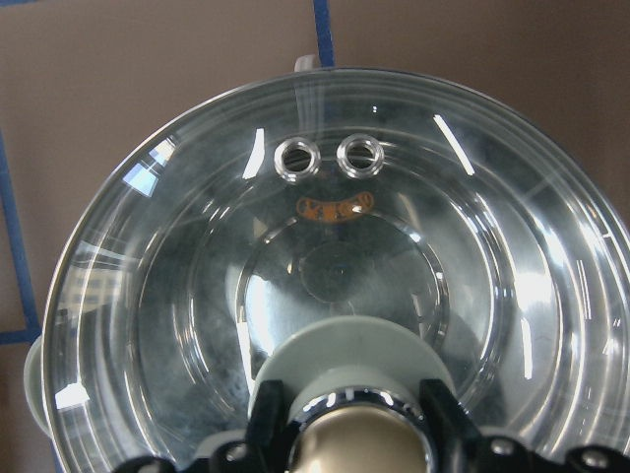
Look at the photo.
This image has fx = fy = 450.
distance camera the spot at (x=267, y=17)
A. 60.1 centimetres
B. 30.6 centimetres

B. 30.6 centimetres

Which of the spot at (x=53, y=42) and the spot at (x=434, y=79) is at the greater distance from the camera?
A. the spot at (x=53, y=42)
B. the spot at (x=434, y=79)

A. the spot at (x=53, y=42)

What is the distance between the camera and the spot at (x=79, y=364)?
A. 29.4 centimetres
B. 19.1 centimetres

B. 19.1 centimetres

I want to know how far the spot at (x=150, y=182) is from the camera.
A. 37.2 centimetres
B. 19.4 centimetres

B. 19.4 centimetres

Give me the range from the camera to the spot at (x=166, y=139).
A. 18.7 centimetres
B. 8.9 centimetres
C. 12.9 centimetres

A. 18.7 centimetres

The spot at (x=112, y=418): less than 10 centimetres from camera?
A. No
B. Yes

A. No

Find the distance between the spot at (x=150, y=182) and the spot at (x=112, y=418).
A. 10.5 centimetres
B. 5.3 centimetres
C. 20.7 centimetres

A. 10.5 centimetres

Give an estimate of the distance between the spot at (x=434, y=79) and the spot at (x=166, y=139).
A. 6.2 centimetres
B. 11.1 centimetres

B. 11.1 centimetres

